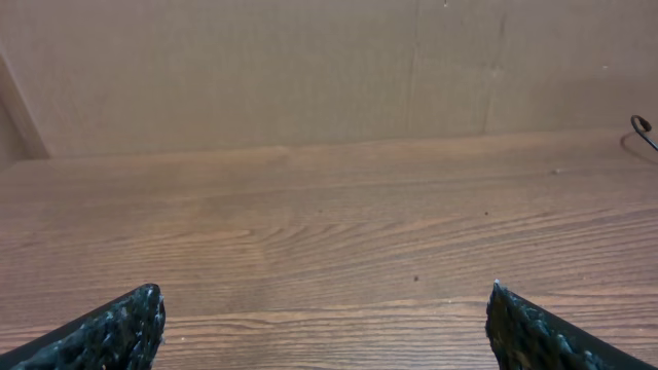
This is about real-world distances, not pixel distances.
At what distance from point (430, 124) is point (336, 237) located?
13.45 inches

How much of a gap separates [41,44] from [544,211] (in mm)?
778

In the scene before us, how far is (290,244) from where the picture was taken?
37.5 cm

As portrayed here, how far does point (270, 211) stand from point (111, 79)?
1.250ft

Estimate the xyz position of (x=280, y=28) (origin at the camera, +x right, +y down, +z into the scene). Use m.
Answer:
(-0.079, -0.250, 0.530)

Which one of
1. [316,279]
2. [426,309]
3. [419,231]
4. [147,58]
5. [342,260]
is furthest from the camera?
[147,58]

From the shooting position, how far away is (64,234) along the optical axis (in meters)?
0.41

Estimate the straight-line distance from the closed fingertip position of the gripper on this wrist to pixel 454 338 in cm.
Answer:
21.7

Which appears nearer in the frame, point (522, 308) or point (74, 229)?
point (522, 308)

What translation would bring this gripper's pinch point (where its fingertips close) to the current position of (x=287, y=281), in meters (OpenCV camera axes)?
(-0.041, 0.060, 0.232)

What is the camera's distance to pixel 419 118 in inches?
24.04

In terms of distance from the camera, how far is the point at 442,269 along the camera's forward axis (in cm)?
33.2

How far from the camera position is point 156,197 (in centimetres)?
47.7

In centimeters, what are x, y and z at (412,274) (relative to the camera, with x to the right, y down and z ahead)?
(8.1, 8.7, 32.7)

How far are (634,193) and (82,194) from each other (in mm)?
772

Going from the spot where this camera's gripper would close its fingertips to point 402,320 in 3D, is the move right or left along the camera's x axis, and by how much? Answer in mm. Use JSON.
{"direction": "right", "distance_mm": 62}

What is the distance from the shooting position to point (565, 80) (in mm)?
587

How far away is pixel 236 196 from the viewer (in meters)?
0.47

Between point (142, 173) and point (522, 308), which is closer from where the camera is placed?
point (522, 308)

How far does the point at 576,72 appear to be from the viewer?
1.907 feet

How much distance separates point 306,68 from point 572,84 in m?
0.47

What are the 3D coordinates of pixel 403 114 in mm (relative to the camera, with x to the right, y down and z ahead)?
(133, -129, 606)

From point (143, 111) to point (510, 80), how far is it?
64.9cm

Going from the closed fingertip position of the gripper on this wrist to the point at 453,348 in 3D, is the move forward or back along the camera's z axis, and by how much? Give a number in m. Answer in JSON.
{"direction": "forward", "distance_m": 0.163}

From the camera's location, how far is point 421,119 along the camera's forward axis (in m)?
0.61

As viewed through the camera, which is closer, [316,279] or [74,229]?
[316,279]

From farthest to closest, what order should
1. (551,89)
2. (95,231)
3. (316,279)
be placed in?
(551,89)
(95,231)
(316,279)
